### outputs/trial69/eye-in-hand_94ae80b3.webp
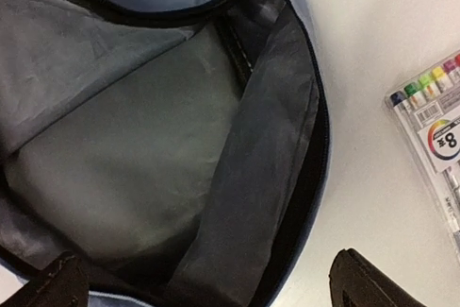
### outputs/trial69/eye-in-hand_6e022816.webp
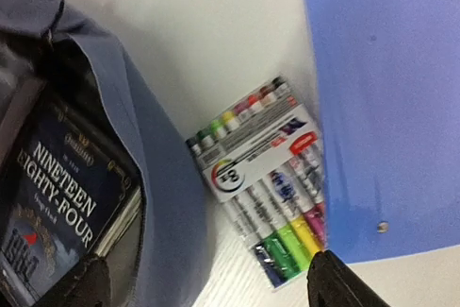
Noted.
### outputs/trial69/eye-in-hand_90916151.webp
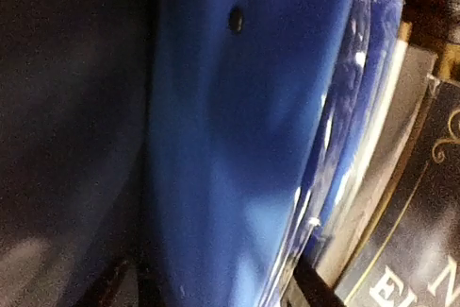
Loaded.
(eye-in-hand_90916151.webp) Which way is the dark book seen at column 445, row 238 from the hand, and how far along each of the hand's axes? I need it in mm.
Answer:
73 mm right, then 14 mm up, then 8 mm back.
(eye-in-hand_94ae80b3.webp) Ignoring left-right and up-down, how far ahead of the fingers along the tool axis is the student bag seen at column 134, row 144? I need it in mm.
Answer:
Approximately 125 mm.
